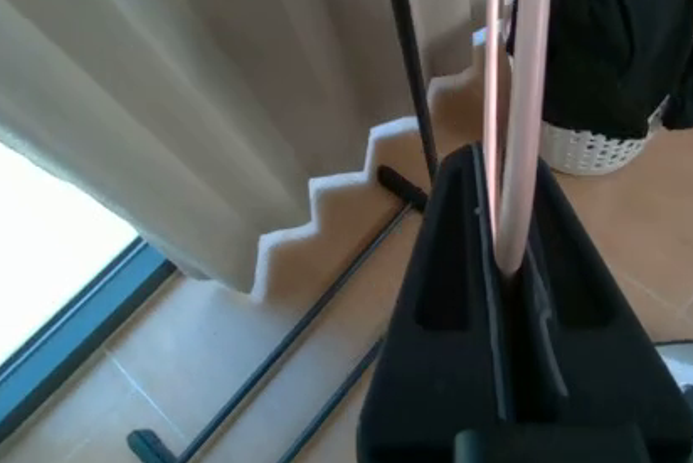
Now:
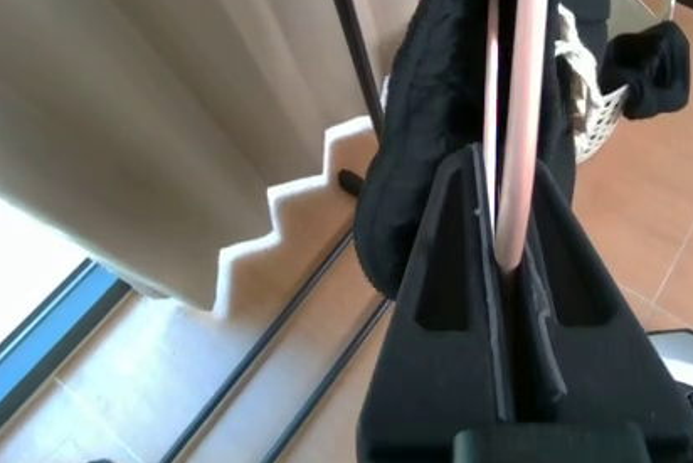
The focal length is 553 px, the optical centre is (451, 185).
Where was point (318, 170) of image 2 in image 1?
[360, 166]
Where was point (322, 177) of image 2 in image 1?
[362, 172]
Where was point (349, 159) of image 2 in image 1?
[390, 156]
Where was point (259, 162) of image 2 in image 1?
[303, 155]
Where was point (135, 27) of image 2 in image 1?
[201, 23]
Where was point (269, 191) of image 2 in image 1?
[311, 182]
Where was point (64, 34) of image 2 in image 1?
[142, 29]
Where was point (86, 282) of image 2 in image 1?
[137, 259]
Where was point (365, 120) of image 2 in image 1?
[411, 121]
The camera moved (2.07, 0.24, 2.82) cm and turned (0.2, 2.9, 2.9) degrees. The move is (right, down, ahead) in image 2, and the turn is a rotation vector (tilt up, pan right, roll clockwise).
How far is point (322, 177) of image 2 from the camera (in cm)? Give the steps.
Same point in image 1: (362, 172)
Lens distortion: small
Corrected for the turn = (362, 172) rotated by (-0.2, -2.9, -2.9) degrees = (333, 179)
Parallax in x = 333 − 322 = 11 px
Pixels from centre = 333 − 451 = -118 px
Depth = (focal length × move right − pixels from centre × move ahead) / parallax = (553 × 2.07 − (-118) × 2.82) / 11 = (1144.71 − (-332.76)) / 11 = 1477.47 / 11 = 134.3 cm
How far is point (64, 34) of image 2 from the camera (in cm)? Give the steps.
Same point in image 1: (142, 29)
Lens distortion: small
Corrected for the turn = (142, 29) rotated by (-0.2, -2.9, -2.9) degrees = (97, 43)
Parallax in x = 97 − 64 = 33 px
Pixels from centre = 97 − 451 = -354 px
Depth = (focal length × move right − pixels from centre × move ahead) / parallax = (553 × 2.07 − (-354) × 2.82) / 33 = (1144.71 − (-998.28)) / 33 = 2142.99 / 33 = 64.9 cm
